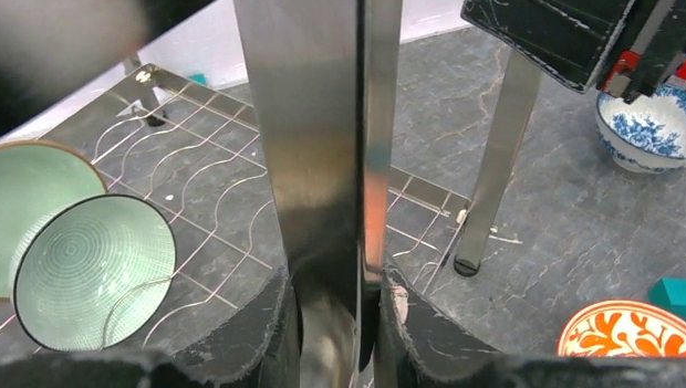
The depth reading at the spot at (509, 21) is twenty-three centimetres.
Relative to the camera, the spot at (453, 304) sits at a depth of forty centimetres.
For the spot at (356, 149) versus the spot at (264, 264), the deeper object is the spot at (264, 264).
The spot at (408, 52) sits sixty-three centimetres from the camera.
